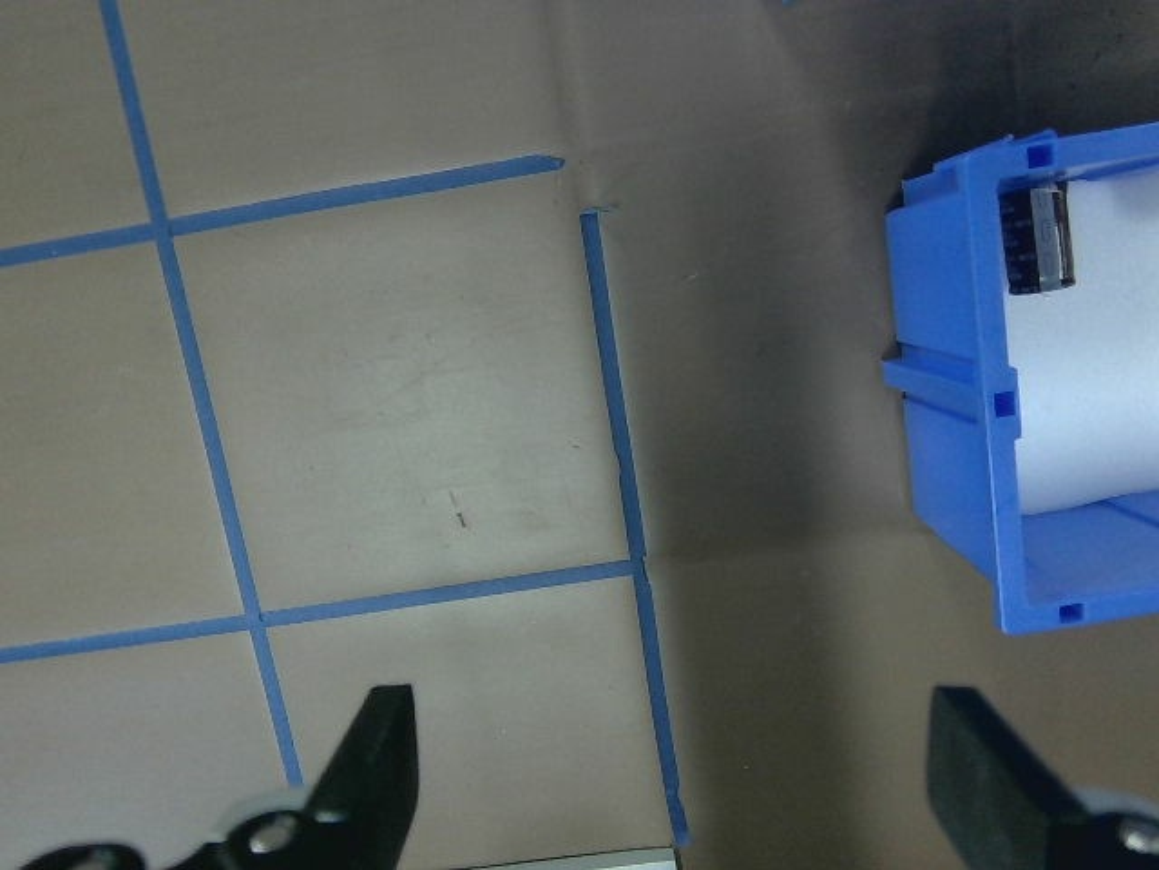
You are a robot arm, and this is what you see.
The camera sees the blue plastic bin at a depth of 40.9 centimetres.
